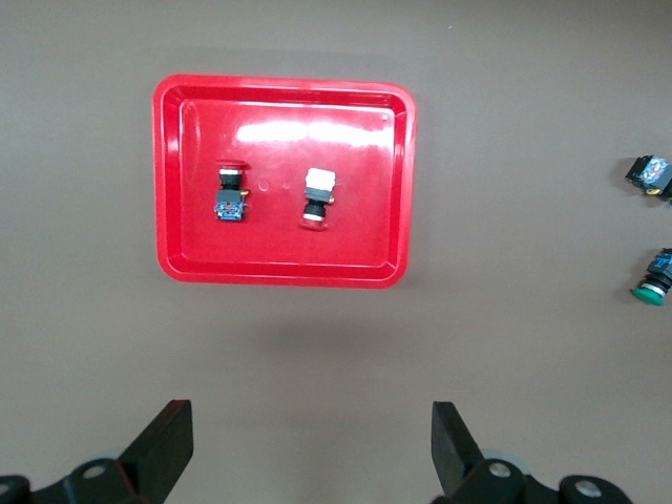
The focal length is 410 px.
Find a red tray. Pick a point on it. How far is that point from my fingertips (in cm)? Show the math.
Where the fingertips would meet: at (313, 410), depth ≈ 16.4 cm
Red tray: at (286, 126), depth ≈ 53.9 cm
Forward = object depth − fingertip depth = 53.9 − 16.4 = 37.5 cm
Right of the fingertips ≈ -6.0 cm
Down from the fingertips ≈ -23.5 cm
Total distance = √(forward² + right² + down²) = √(37.5² + (-6.0)² + (-23.5)²) = 44.7 cm
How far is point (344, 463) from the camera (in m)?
0.621
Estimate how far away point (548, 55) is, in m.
0.529
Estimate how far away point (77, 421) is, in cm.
60.3
